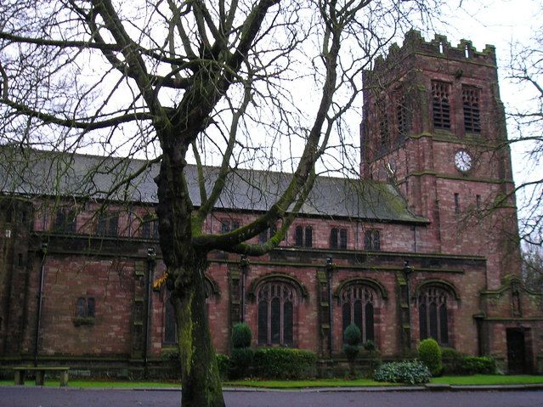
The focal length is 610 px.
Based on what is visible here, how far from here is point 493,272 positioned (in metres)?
41.2

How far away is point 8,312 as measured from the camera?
25711 mm

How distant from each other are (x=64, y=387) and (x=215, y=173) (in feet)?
37.6

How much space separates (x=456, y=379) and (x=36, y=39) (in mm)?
24654

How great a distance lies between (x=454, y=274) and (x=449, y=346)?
393 cm

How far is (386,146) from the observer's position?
1411 cm

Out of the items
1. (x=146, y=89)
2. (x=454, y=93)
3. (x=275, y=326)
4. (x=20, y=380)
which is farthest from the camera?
(x=454, y=93)

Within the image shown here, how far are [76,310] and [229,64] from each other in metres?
19.8

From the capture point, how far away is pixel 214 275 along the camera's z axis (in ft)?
97.7

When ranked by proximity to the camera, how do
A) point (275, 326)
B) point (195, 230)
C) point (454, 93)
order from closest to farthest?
point (195, 230)
point (275, 326)
point (454, 93)

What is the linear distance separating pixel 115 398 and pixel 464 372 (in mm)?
20514

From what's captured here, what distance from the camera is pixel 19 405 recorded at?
562 inches

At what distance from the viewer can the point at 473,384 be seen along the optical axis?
82.7 ft

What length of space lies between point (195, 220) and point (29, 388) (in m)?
10.8

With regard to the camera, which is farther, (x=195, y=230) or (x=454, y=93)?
(x=454, y=93)

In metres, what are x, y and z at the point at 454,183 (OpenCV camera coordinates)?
(12.76, -1.42, 42.84)

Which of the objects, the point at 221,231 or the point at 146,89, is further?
the point at 221,231

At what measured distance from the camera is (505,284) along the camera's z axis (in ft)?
113

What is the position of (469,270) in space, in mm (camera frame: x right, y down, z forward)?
(11154, 3782, 34555)

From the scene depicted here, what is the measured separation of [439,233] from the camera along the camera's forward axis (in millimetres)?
40118

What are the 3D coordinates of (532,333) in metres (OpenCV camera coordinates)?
(14.50, 7.23, 34.08)

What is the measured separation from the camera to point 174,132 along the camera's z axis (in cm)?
1079

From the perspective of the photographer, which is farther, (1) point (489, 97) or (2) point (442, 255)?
(1) point (489, 97)
